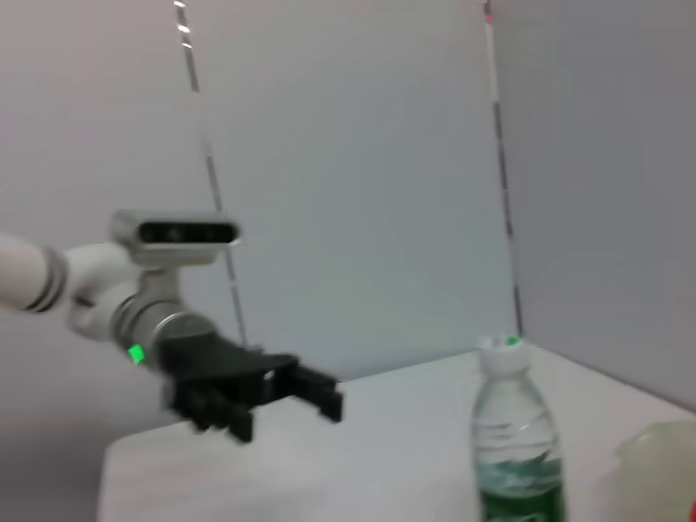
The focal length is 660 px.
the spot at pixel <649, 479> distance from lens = 0.514 m
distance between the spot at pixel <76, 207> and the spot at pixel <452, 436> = 0.515 m
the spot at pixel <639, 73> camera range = 0.655 m
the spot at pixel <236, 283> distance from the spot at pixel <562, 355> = 0.445 m
